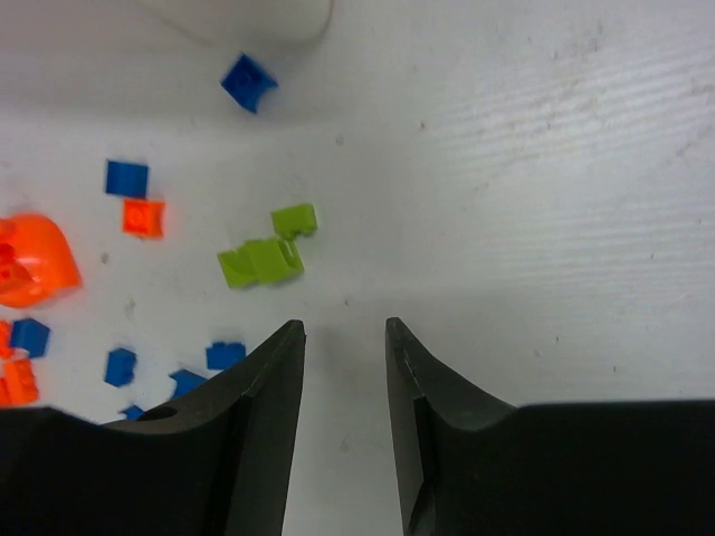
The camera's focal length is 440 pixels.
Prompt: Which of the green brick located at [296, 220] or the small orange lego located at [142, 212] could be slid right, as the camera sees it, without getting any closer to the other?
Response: the green brick

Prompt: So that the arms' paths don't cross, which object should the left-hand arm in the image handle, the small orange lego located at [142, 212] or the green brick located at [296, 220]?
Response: the small orange lego

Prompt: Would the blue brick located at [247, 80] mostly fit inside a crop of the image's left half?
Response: yes

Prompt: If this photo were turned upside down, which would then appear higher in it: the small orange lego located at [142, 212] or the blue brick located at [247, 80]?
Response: the small orange lego

